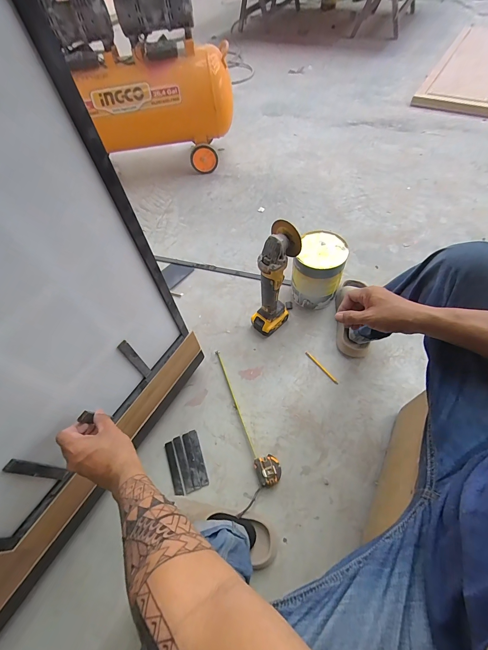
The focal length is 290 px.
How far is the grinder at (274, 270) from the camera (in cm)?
84.4
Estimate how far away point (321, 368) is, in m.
0.88
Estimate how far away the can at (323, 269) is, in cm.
95.1
